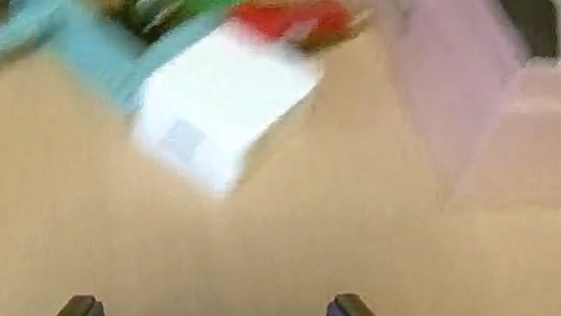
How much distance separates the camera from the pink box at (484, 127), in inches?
10.1 in.

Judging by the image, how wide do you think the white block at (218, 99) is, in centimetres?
5.9 cm.

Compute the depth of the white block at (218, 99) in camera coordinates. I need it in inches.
10.6 in.

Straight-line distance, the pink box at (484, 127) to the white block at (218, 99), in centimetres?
9.2 cm.

